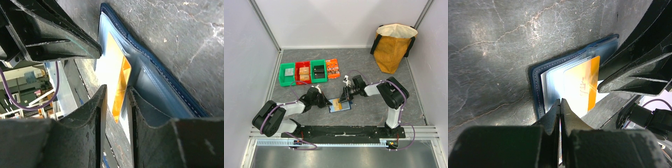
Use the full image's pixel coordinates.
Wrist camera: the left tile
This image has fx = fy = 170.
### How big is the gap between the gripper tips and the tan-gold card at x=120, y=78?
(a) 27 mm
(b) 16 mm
b

